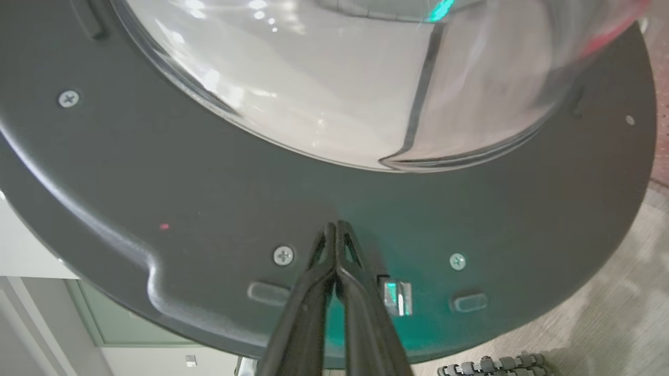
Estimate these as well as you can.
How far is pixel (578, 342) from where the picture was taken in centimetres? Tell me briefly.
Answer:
Close to 44.2 cm.
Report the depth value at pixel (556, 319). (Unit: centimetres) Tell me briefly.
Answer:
Close to 49.1 cm.
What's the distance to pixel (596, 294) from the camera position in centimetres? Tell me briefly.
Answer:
Around 42.4 cm.
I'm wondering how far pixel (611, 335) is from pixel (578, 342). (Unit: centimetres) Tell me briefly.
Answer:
Somewhere around 6.3 cm.
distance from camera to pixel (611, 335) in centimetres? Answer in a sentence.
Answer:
It's about 39.4 cm away.
